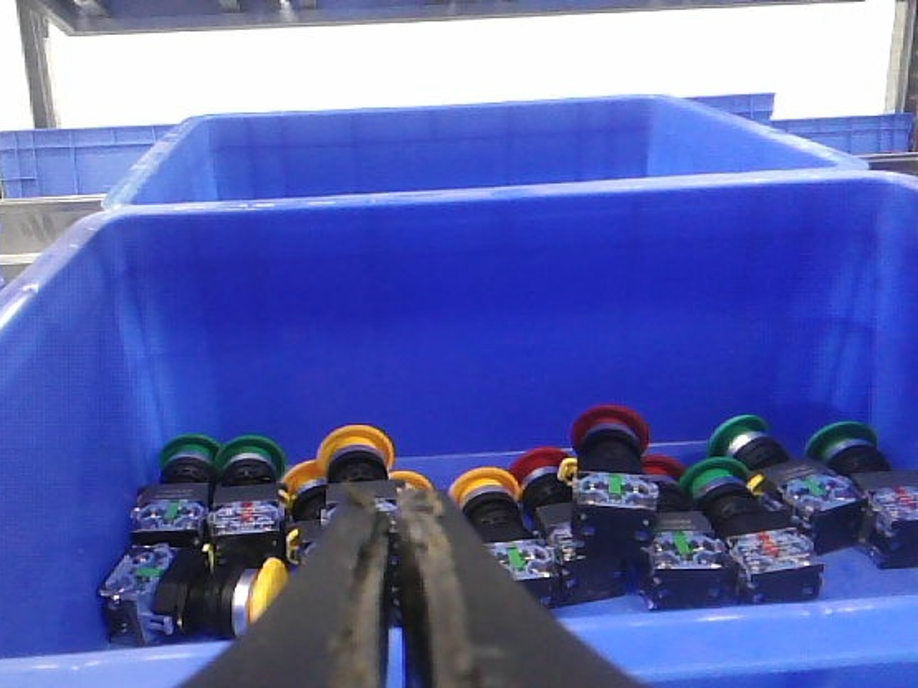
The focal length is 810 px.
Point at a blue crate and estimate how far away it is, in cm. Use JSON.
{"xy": [217, 157], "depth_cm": 72.6}
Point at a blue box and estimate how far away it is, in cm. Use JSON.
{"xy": [42, 161], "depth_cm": 141.1}
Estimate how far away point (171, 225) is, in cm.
41.8
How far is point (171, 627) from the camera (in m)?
0.353
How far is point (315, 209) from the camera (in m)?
0.419
